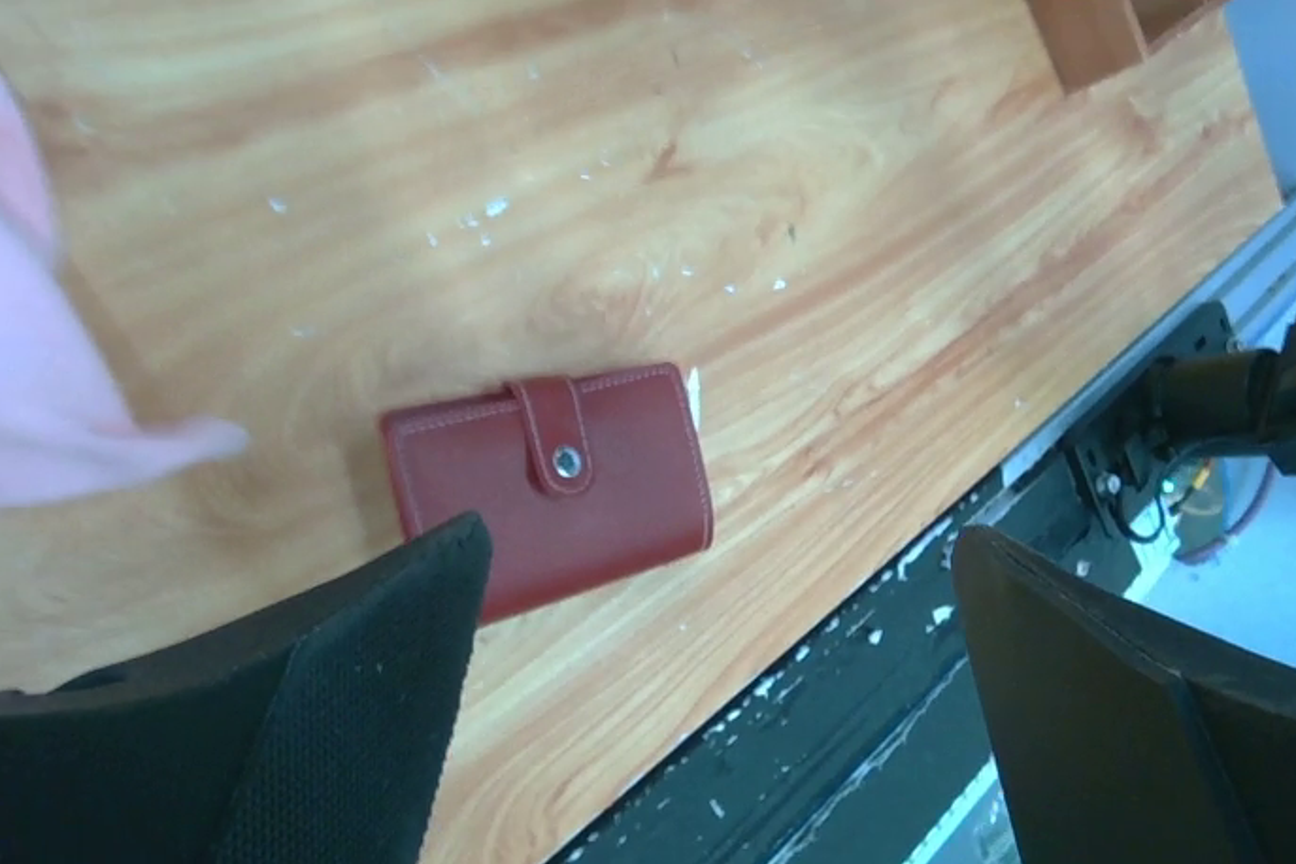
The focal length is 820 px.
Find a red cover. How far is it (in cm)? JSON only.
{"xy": [561, 455], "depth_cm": 26.9}
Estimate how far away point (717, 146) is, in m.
0.345
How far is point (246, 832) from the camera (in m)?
0.073
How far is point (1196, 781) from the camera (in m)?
0.071
